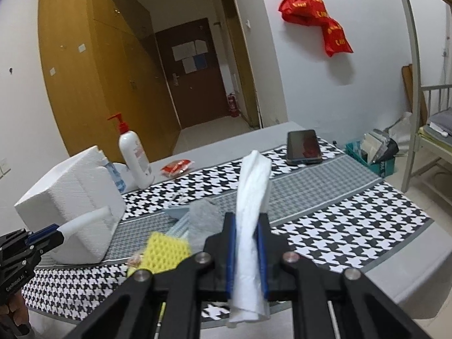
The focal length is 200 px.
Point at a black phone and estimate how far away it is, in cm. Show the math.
Location: (303, 149)
Edges: (286, 148), (319, 146)
Size in pixels = √((319 - 286)² + (148 - 146)²) = 33 px
Real size ≈ 7.6 cm
Depth = focal length × real size / size in pixels = 200 × 7.6 / 33 = 46.1 cm
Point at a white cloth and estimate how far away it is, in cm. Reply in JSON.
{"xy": [249, 305], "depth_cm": 7.3}
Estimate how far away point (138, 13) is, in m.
2.101
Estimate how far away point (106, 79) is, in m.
1.215
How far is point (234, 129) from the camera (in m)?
3.166
